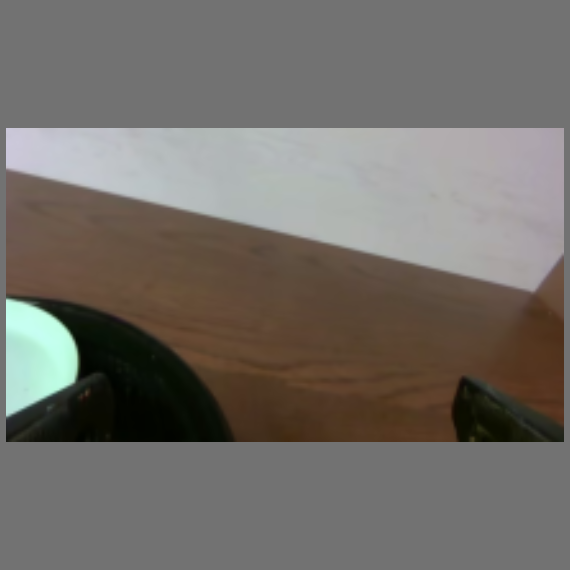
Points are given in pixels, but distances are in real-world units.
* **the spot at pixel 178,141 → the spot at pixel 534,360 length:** 60.7 centimeters.
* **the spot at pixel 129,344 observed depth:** 29.1 centimeters.
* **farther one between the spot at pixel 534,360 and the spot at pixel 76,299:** The spot at pixel 534,360.
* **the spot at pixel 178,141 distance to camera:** 53.2 centimeters.
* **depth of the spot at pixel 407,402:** 34.7 centimeters.
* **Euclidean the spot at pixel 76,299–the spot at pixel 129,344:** 10.3 centimeters.
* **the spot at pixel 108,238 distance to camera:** 45.5 centimeters.
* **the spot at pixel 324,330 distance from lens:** 41.0 centimeters.
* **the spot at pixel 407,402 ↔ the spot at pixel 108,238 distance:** 41.5 centimeters.
